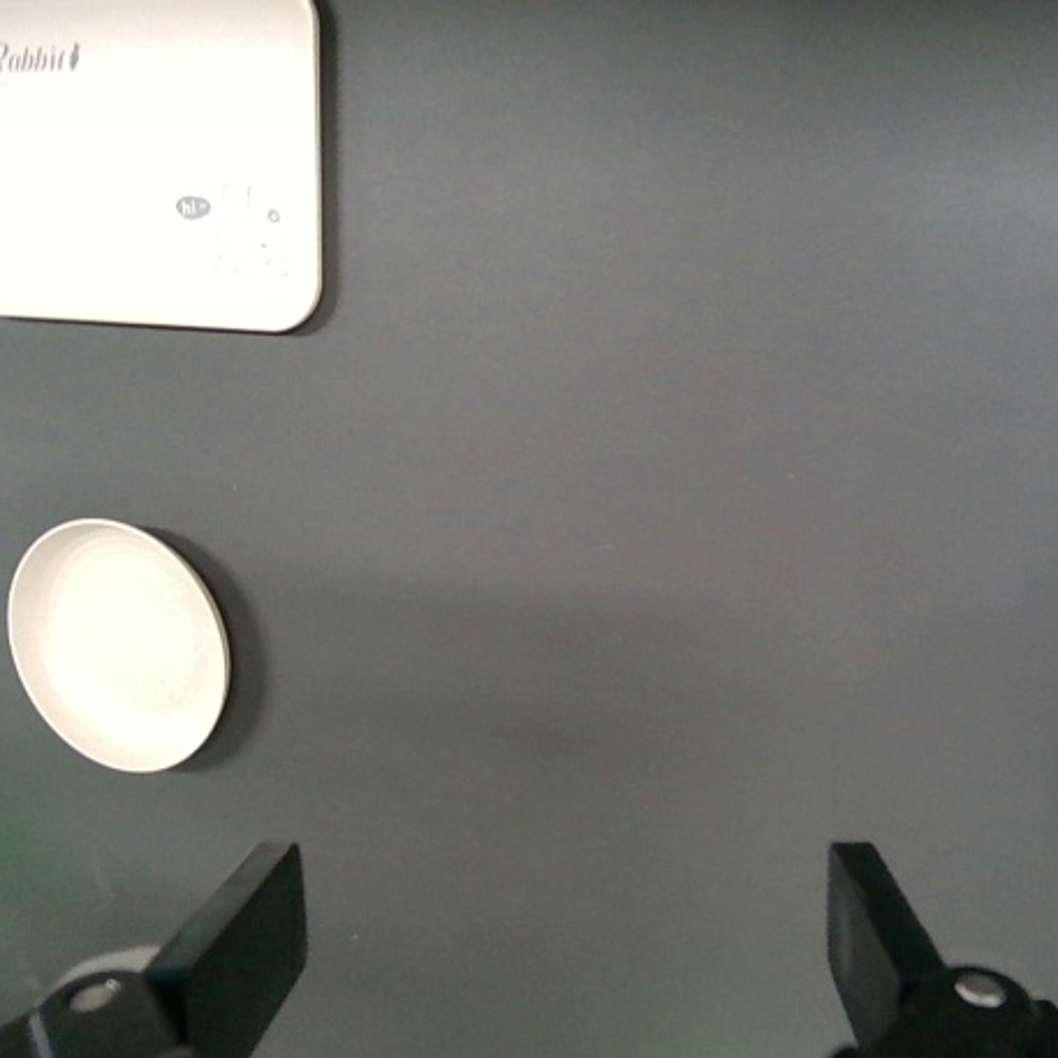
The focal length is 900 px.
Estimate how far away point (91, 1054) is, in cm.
9.7
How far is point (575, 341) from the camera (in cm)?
56.2
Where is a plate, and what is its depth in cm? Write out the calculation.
Pixel: (121, 654)
Endpoints: (119, 524), (119, 769)
Size in pixels = 769 − 524 = 245 px
True size ≈ 19.7 cm
Distance from the camera = focal length × true size ÷ size in pixels = 900 × 19.7 ÷ 245 = 72.4 cm
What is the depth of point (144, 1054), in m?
0.10
